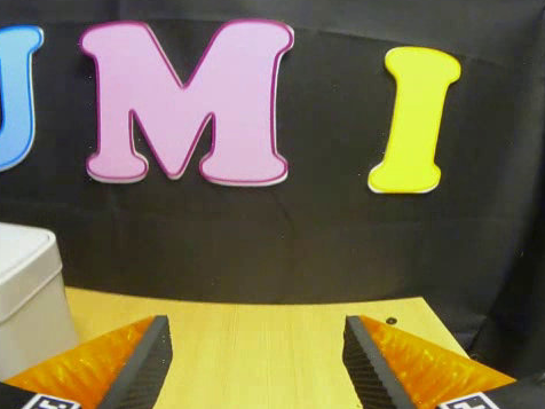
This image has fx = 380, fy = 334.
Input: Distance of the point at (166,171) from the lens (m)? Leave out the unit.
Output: 0.617
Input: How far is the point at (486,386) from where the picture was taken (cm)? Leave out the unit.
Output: 8.3
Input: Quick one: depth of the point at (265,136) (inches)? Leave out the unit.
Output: 23.8
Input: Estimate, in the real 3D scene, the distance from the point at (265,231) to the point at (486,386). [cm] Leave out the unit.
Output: 61.8
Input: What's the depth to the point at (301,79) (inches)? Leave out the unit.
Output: 22.5
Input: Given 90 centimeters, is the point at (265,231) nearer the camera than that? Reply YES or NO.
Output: YES
